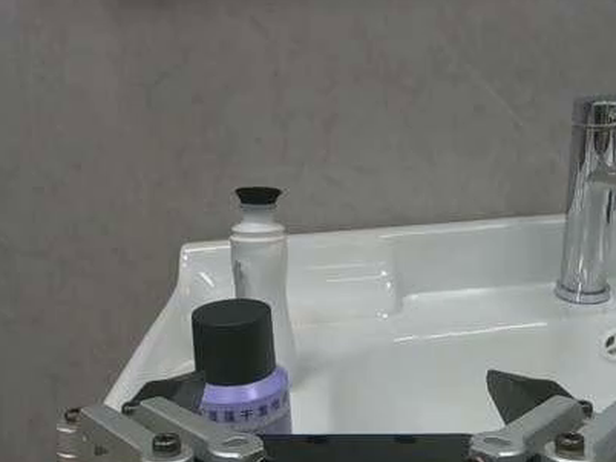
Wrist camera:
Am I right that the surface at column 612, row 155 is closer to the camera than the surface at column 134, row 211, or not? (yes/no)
yes
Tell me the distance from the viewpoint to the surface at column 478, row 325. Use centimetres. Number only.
55.7
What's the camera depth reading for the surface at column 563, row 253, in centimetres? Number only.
59.2
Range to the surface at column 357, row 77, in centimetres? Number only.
61.8
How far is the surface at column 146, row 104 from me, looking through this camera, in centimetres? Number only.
62.2
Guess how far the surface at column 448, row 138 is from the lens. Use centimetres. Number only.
63.2
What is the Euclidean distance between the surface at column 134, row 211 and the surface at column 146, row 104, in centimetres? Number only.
11.3
